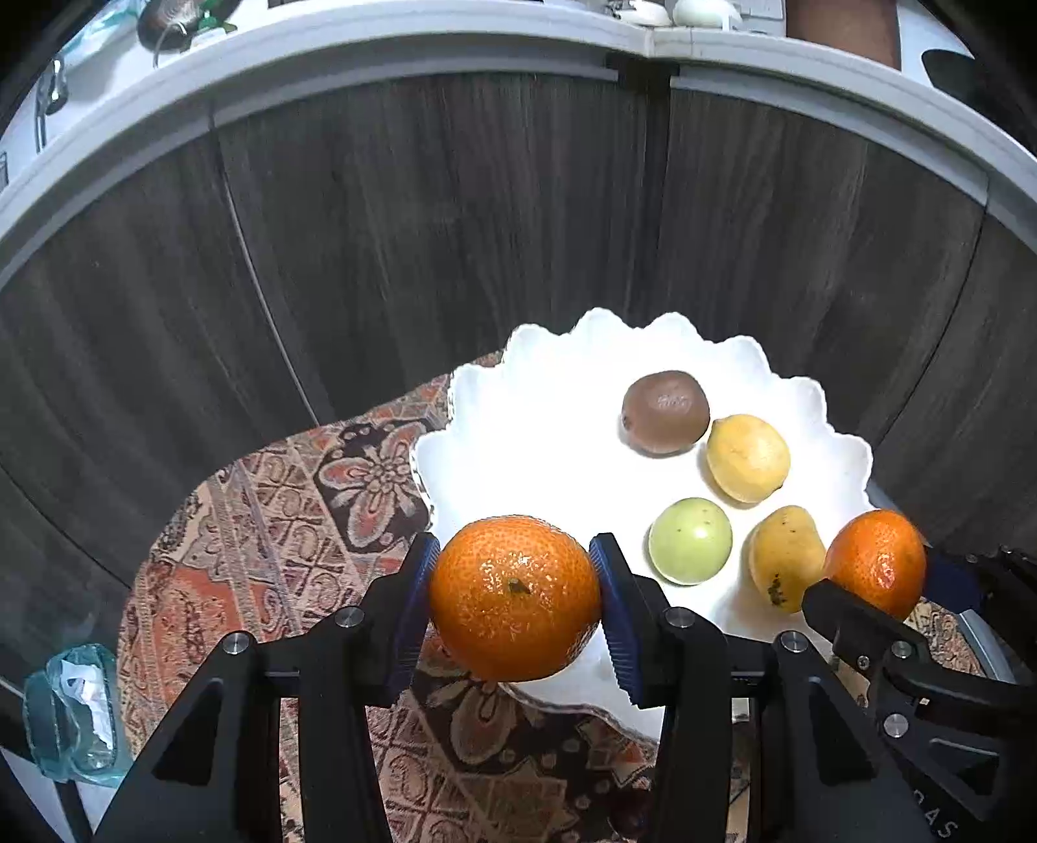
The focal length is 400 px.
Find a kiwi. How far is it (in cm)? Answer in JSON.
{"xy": [664, 417], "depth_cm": 24.3}
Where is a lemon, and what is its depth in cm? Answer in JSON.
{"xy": [746, 454], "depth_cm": 21.1}
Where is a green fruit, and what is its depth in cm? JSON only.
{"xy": [689, 539], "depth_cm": 18.6}
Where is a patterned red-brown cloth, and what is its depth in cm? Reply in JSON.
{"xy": [286, 537], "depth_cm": 23.7}
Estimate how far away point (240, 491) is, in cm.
26.1
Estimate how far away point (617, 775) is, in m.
0.14
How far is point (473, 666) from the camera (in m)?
0.09
